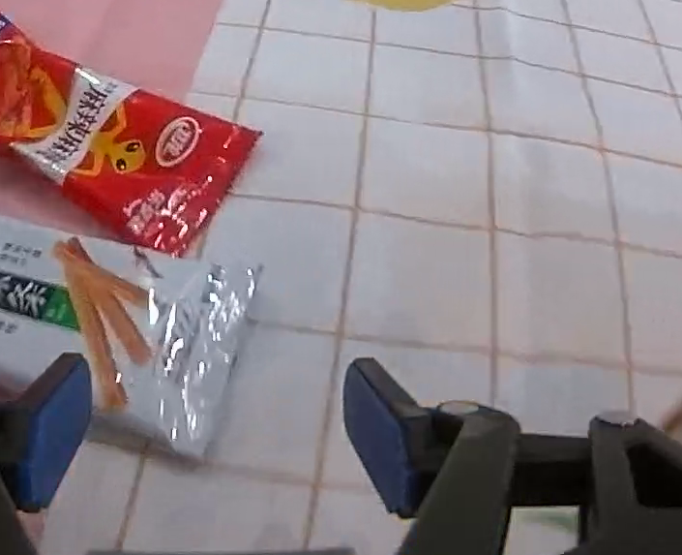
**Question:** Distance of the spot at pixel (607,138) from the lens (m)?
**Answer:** 0.289 meters

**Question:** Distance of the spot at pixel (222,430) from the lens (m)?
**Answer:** 0.206 meters

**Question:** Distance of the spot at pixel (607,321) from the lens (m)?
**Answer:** 0.240 meters

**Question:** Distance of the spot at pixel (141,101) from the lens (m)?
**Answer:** 0.255 meters

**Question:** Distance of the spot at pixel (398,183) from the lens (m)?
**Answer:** 0.264 meters

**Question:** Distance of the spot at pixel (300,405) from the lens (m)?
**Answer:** 0.213 meters

